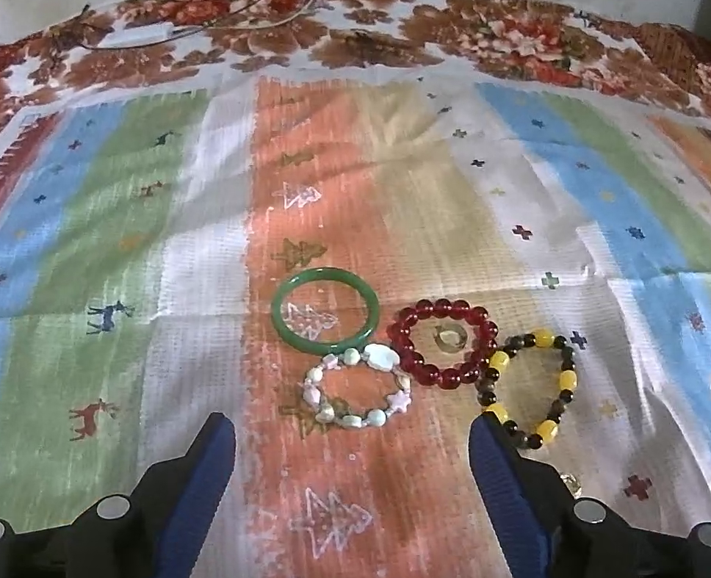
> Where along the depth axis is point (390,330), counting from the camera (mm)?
Roughly 300 mm.
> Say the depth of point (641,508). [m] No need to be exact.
Point (641,508) sits about 0.21 m away.
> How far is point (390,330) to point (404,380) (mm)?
Roughly 40 mm.
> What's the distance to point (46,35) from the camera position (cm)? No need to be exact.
It's 67 cm away.
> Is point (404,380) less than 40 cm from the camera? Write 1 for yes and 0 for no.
1
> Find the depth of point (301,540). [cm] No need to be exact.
About 20 cm.
